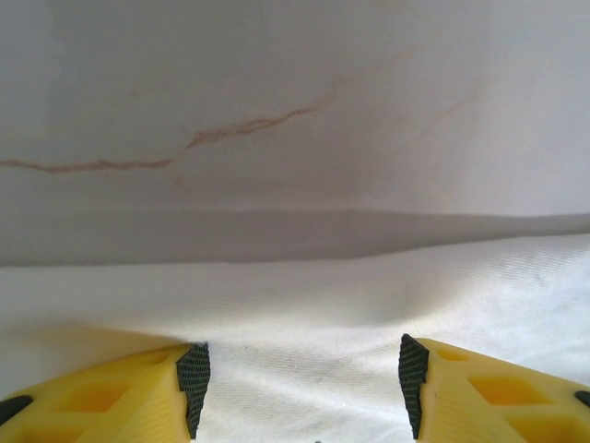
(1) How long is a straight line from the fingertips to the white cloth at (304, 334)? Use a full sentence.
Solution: The white cloth at (304, 334) sits 0.008 meters from the gripper's fingertips.
